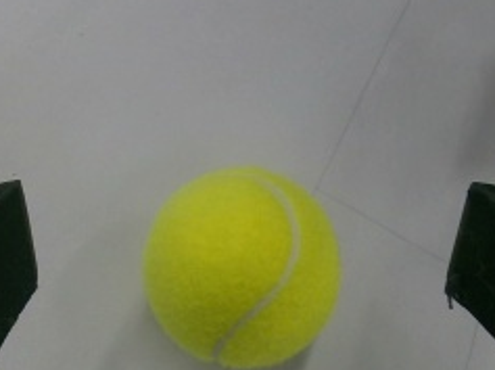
- Tell me how wide the tennis ball is.
- 59 millimetres
- depth from camera for the tennis ball
- 127 millimetres
